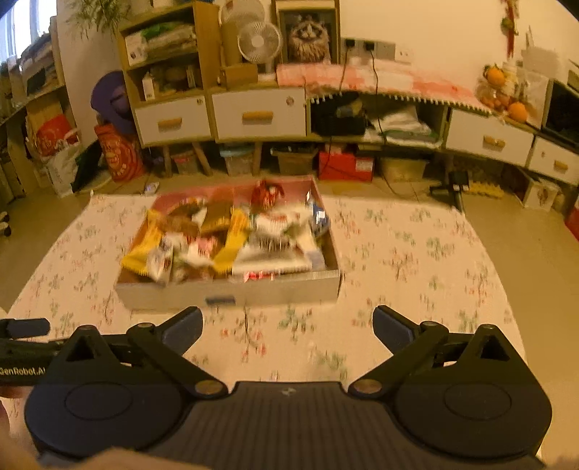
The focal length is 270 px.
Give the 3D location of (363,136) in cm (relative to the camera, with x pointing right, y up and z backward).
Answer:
(29.6, 42.5, -96.0)

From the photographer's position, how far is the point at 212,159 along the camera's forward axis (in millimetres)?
1199

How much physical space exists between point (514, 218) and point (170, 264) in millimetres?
1347

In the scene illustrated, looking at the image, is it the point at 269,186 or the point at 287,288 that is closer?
the point at 287,288

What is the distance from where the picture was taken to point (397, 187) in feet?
3.50

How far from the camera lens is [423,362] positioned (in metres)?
0.07

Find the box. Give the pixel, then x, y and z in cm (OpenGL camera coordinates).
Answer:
[232,291], at (-5.6, -4.6, -26.8)

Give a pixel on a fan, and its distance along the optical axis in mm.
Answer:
[259,42], 849 mm

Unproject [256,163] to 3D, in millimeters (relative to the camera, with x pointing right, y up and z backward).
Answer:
(-137, 363, -1151)

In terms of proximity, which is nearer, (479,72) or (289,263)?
(289,263)

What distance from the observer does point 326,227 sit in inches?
12.13

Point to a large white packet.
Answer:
(271,260)

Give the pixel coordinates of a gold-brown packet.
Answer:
(217,217)

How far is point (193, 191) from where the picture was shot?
0.41 meters

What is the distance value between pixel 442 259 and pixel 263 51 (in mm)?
1019

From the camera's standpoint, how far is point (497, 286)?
0.28 m

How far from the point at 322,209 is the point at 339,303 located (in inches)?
4.42

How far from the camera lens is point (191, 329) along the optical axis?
0.11 metres

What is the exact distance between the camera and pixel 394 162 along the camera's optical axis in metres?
1.04

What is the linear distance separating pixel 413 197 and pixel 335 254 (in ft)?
2.92

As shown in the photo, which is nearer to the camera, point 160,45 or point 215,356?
point 215,356
